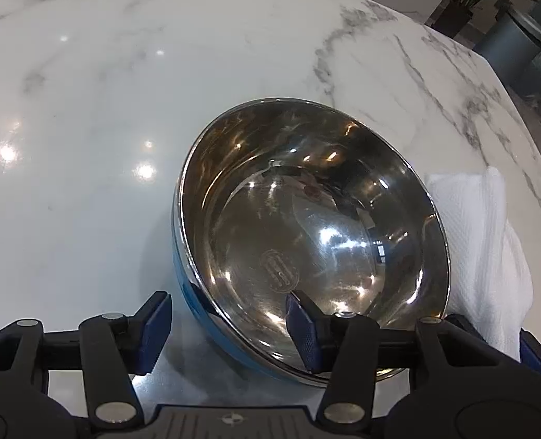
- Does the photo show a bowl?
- Yep
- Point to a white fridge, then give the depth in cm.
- The camera can't see the white fridge from here.
